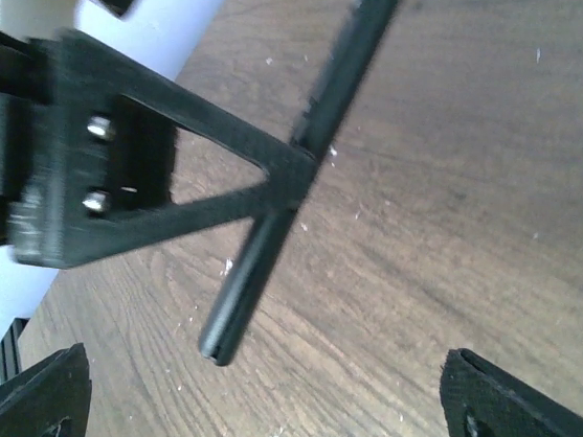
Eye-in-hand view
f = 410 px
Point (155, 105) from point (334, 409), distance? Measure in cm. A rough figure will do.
22 centimeters.
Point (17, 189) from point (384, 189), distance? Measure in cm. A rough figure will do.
24 centimeters.
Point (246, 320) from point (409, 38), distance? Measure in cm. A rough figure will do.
30 centimeters.
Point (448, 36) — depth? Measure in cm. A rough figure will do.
32 centimeters.
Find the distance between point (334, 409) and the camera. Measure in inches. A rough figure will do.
10 inches.
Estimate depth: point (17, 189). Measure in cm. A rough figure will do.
11 centimeters.
